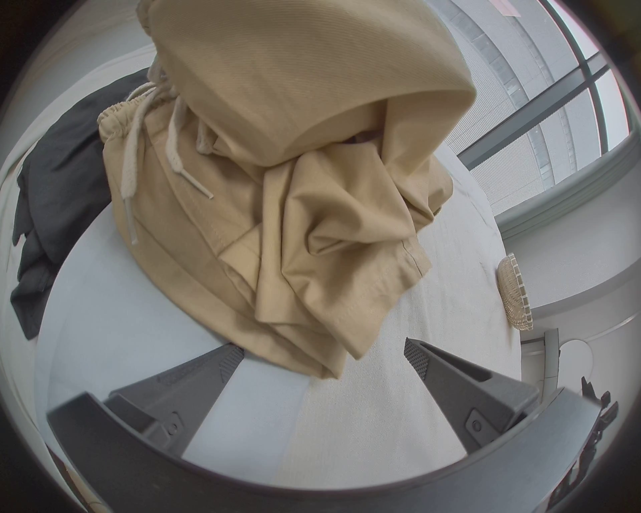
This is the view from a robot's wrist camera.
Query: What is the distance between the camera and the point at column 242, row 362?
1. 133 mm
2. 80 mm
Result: 2
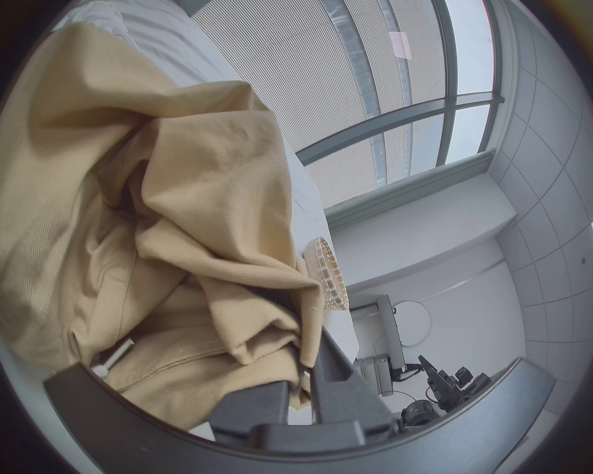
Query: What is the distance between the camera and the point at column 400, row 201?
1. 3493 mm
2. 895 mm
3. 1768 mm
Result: 3
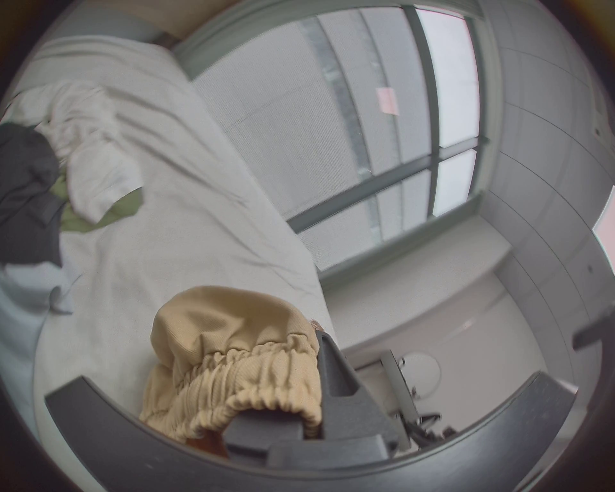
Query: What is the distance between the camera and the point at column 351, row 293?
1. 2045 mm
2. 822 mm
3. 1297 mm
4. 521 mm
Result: 1
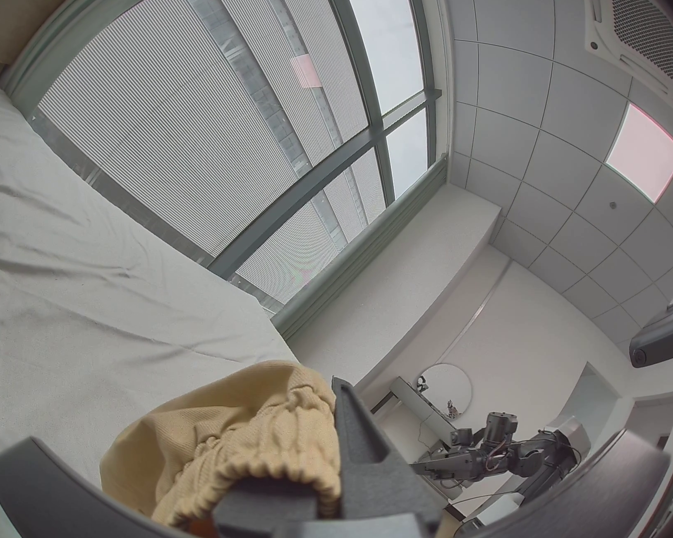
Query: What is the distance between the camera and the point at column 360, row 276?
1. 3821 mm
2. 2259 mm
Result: 2
